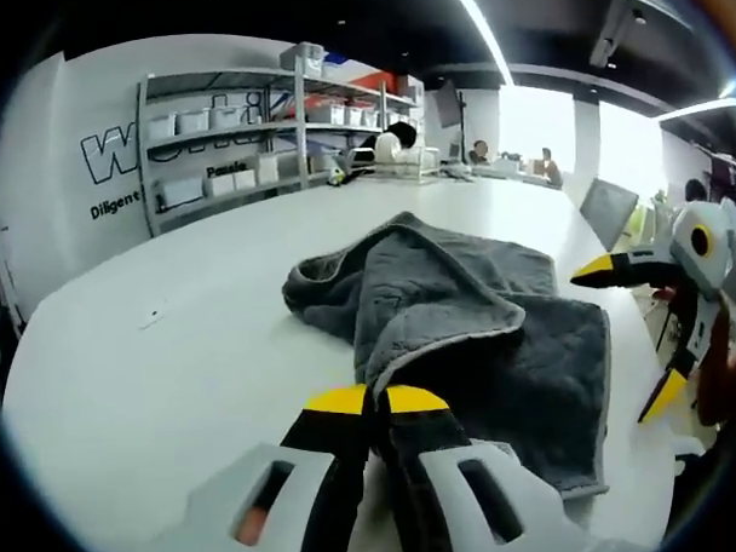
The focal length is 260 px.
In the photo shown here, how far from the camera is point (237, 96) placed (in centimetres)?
203.4

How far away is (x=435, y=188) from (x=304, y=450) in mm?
1111

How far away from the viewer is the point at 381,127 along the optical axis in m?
3.19

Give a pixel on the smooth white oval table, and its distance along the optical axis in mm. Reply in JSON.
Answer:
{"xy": [161, 345], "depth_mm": 212}

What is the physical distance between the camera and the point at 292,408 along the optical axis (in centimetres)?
16.6

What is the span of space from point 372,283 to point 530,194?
1.17 m

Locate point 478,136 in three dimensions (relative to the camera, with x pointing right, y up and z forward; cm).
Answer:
(238.6, 301.7, 458.9)

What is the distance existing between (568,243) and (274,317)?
56.8 centimetres

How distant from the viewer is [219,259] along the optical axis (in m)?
0.42

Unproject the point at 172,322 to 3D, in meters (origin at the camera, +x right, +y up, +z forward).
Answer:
(-0.247, -0.060, 0.251)

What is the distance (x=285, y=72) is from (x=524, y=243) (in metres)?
2.58

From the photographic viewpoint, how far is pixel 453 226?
0.53m

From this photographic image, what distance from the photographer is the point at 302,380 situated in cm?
19.1

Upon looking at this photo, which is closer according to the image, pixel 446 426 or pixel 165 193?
pixel 446 426

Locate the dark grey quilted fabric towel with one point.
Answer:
(465, 315)

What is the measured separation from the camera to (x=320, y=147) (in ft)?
10.37

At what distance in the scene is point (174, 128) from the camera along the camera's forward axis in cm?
137.3

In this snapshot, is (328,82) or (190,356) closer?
(190,356)

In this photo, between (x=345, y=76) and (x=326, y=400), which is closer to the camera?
(x=326, y=400)
